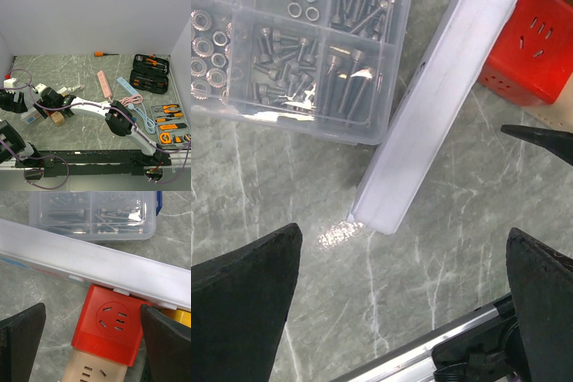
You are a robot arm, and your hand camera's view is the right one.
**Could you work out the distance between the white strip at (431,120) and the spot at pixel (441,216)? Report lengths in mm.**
It's about 126 mm.

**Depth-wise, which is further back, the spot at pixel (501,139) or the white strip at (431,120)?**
My answer is the spot at pixel (501,139).

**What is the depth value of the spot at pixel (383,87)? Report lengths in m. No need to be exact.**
I'd say 0.23 m.

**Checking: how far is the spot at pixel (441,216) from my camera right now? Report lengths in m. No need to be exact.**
The spot at pixel (441,216) sits about 0.31 m away.

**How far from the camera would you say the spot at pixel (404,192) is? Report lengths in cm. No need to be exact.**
Close to 21 cm.

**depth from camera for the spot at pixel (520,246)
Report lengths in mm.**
122 mm, roughly.

